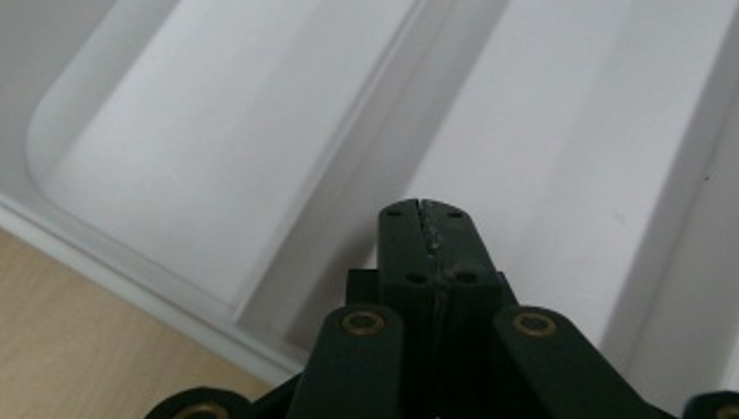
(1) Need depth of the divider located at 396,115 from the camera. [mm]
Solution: 124 mm.
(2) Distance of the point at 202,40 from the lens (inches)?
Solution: 5.0 in.
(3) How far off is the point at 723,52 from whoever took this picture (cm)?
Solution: 12.9 cm.
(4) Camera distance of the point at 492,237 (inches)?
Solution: 4.6 in.
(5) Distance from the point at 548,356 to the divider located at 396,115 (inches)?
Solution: 2.9 in.
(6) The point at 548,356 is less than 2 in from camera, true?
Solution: No.
